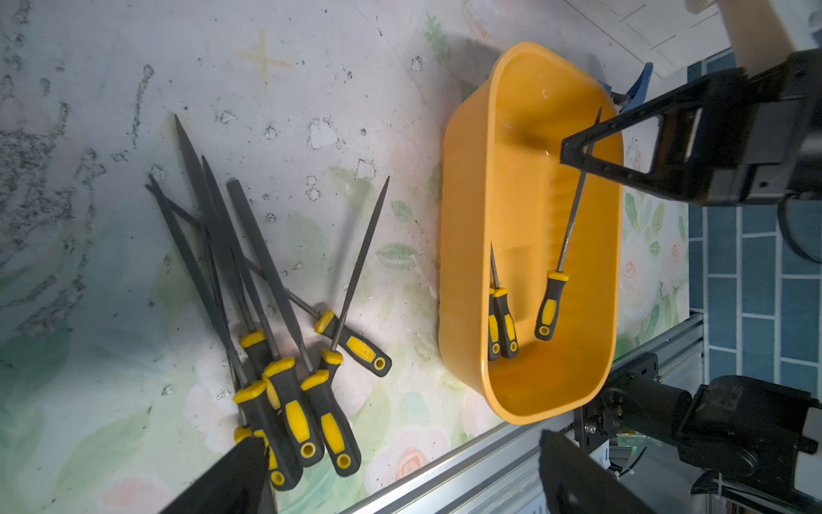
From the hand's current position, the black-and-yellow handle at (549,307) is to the right.
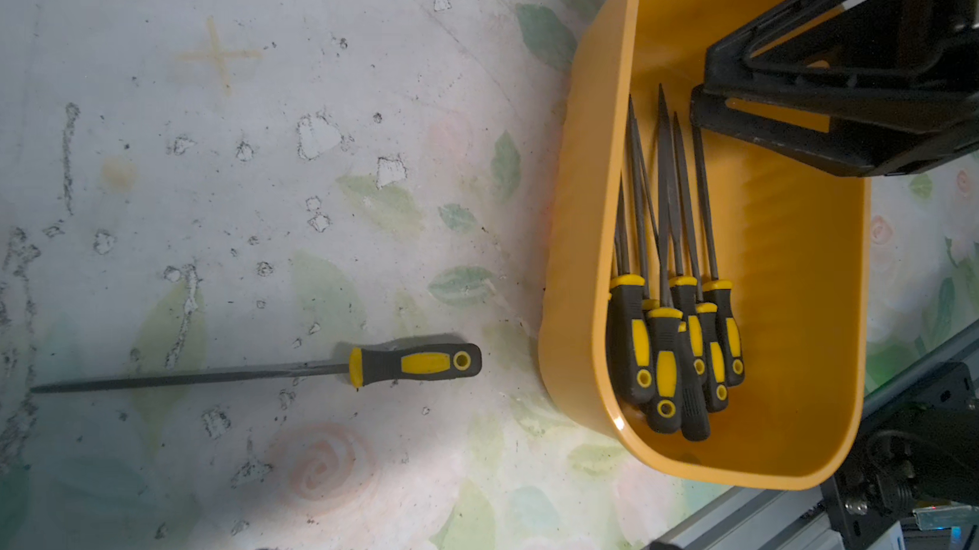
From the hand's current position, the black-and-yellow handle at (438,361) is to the left.
